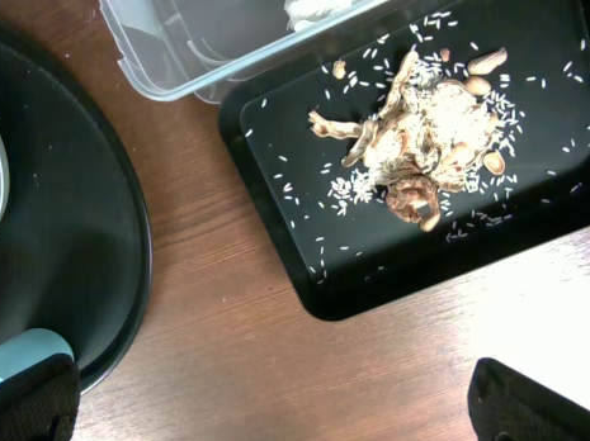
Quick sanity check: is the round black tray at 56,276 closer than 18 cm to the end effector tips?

nope

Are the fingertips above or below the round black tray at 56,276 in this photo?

below

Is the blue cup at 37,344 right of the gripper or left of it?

left

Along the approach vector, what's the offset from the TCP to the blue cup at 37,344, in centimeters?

20.5 cm

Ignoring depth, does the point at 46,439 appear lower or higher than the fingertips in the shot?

lower

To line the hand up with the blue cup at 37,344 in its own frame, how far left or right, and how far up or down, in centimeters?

left 20.3 cm, down 16.6 cm

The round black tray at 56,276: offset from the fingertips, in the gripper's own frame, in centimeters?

left 19.2 cm, down 11.9 cm, forward 23.9 cm

